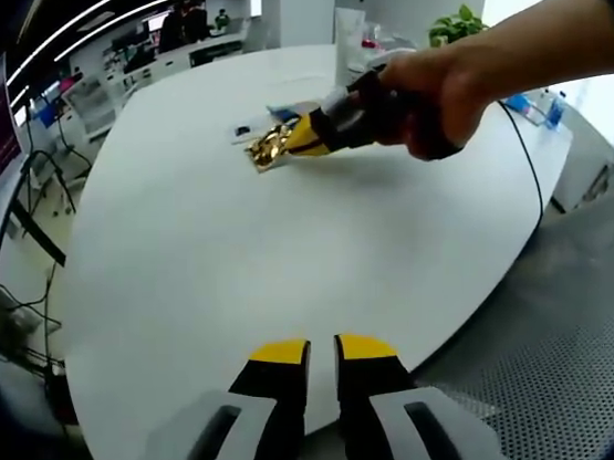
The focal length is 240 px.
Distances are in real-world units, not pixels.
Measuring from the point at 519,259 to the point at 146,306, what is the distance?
1.262ft

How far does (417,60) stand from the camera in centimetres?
14.2

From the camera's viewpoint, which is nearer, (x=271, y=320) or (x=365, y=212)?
(x=271, y=320)

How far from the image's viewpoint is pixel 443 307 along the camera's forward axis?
162 millimetres

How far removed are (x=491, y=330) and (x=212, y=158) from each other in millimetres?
370

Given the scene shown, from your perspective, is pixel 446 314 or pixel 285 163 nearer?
pixel 446 314

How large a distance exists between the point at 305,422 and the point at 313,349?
55 mm

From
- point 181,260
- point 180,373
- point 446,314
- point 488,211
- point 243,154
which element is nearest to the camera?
point 180,373

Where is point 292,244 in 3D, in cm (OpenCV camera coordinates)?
(-1.3, 1.3, 20.5)

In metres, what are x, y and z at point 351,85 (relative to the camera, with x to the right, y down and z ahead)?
(0.041, -0.140, 0.194)

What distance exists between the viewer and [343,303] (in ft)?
0.56

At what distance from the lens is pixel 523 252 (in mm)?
187

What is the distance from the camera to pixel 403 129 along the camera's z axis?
194mm

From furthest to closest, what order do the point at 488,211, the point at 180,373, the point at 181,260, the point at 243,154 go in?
the point at 243,154
the point at 488,211
the point at 181,260
the point at 180,373

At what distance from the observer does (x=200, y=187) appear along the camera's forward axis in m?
0.26

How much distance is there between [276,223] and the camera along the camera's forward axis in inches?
8.63

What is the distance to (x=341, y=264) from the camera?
191 mm

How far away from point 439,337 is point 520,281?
0.13 meters

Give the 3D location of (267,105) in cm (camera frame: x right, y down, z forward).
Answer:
(-7.6, -22.8, 38.6)

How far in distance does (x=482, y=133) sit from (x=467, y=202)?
0.896 feet

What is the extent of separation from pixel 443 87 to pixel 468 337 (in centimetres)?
20.6

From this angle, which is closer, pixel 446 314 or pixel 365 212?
pixel 446 314

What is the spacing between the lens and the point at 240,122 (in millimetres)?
350
